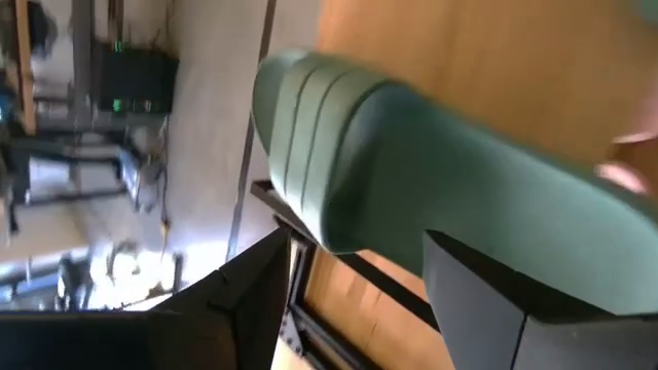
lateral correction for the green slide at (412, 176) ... Right.
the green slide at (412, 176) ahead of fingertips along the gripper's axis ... 8.0cm.
